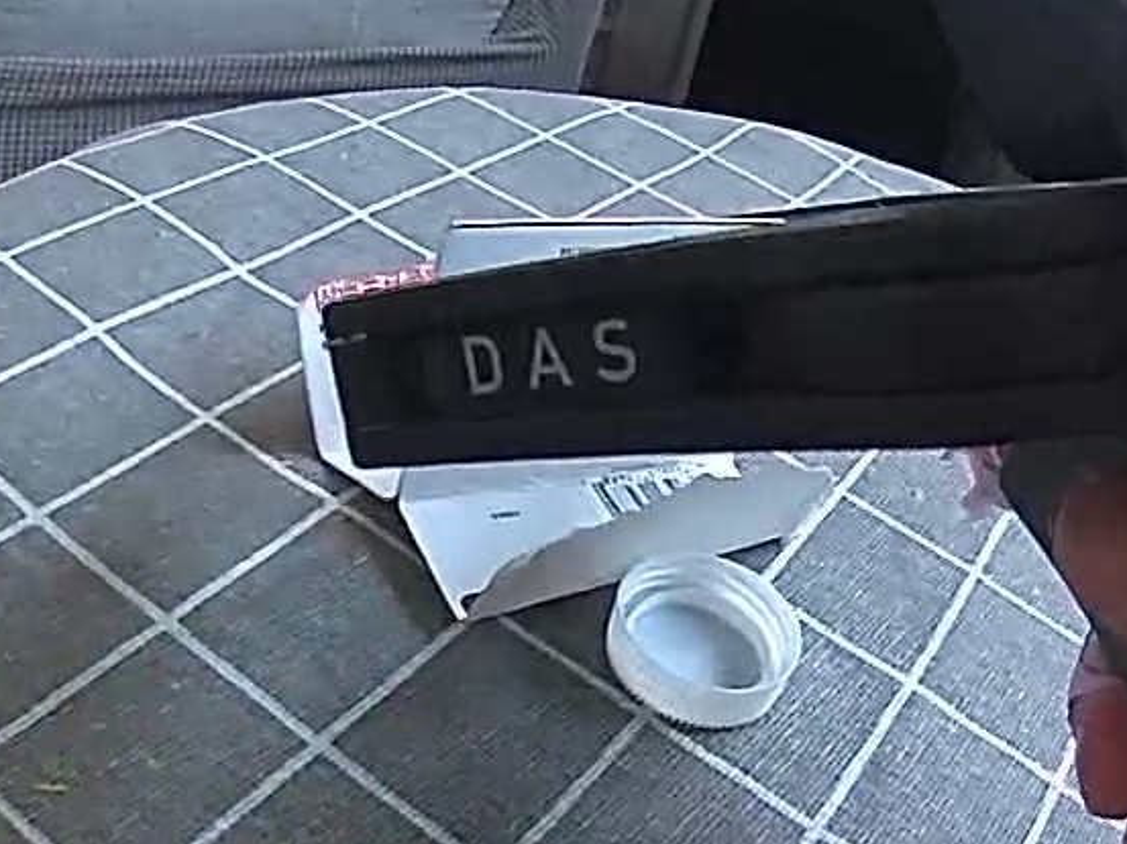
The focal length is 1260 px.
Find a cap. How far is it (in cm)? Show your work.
Pixel: (702, 645)
Edges: (613, 594), (786, 687)
Size in pixels = √((786 − 613)² + (687 − 594)²) = 196 px
Physical size ≈ 3.3 cm
Depth = focal length × physical size ÷ size in pixels = 1260 × 3.3 ÷ 196 = 21.2 cm
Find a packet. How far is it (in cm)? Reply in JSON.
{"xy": [589, 518], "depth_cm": 22.3}
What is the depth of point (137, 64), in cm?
90.9
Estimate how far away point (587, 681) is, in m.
0.198
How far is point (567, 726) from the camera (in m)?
0.191
